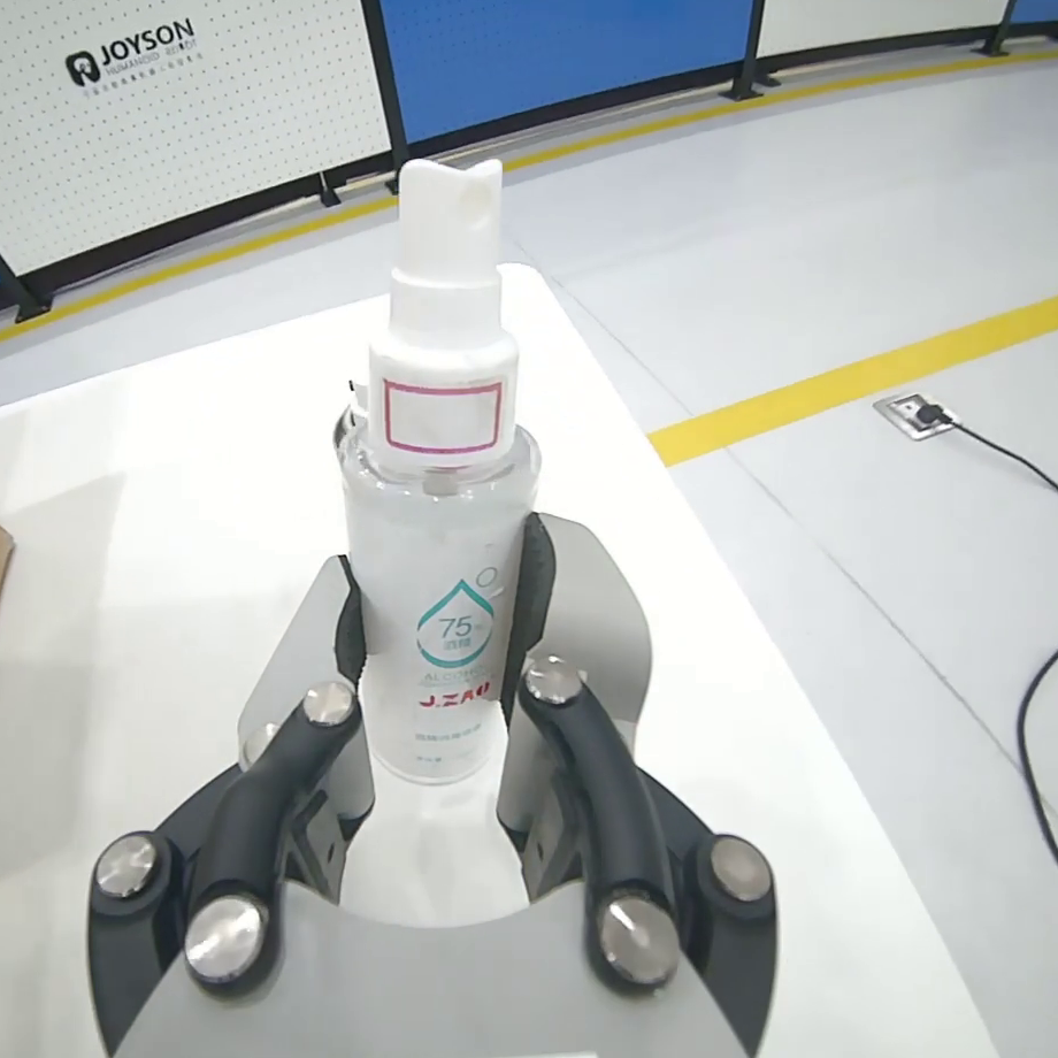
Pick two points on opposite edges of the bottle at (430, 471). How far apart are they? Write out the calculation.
True span ~ 3.4 cm
Edge pixels: (344, 479), (539, 461)
Span in the image = sqrt((539 - 344)**2 + (479 - 461)**2) = 196 px
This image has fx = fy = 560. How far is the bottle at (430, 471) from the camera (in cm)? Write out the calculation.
Distance = focal length * true span / span in the image = 560 * 3.4 / 196 = 9.7 cm
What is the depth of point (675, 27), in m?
1.91
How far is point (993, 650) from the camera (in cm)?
76.5
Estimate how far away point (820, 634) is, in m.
0.82
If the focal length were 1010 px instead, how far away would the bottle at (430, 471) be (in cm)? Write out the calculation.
Distance = focal length * true span / span in the image = 1010 * 3.4 / 196 = 17.5 cm
